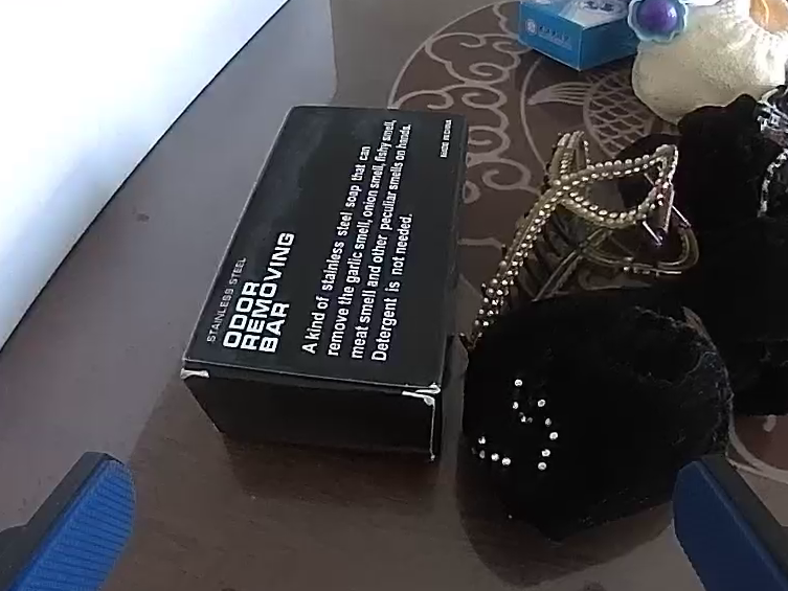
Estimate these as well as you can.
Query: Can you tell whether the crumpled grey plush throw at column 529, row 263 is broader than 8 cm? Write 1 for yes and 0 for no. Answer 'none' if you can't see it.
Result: none
